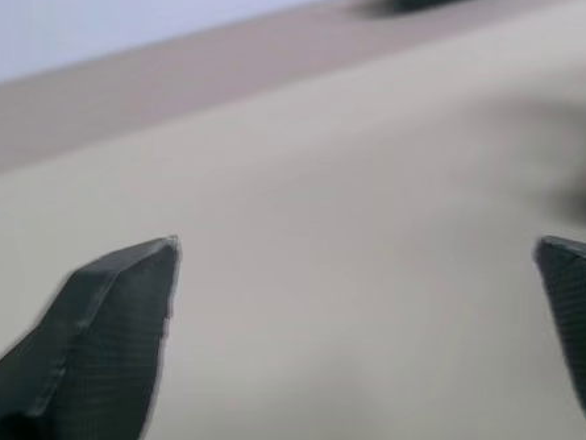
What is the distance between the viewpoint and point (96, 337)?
68mm

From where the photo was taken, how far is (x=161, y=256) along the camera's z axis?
0.095 metres

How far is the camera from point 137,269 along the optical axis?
83 mm

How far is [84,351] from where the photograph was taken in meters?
0.065

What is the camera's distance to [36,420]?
0.058 metres

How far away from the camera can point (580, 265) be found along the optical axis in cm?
8.6

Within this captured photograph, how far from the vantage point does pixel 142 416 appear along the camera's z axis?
83 millimetres
